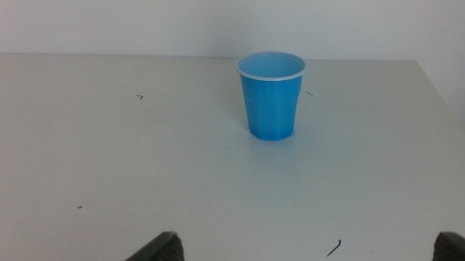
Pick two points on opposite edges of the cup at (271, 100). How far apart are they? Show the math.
Real size ≈ 9.4 cm
Edges: (271, 51), (271, 139)
Size in pixels = 139 - 51 = 88 px
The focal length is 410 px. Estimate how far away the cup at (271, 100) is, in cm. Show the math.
Distance = focal length * real size / size in pixels = 410 * 9.4 / 88 = 43.8 cm
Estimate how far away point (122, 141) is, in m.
0.433
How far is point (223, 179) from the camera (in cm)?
38.8
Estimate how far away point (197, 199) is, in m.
0.364
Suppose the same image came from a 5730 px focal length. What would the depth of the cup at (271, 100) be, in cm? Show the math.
Distance = focal length * real size / size in pixels = 5730 * 9.4 / 88 = 612.1 cm
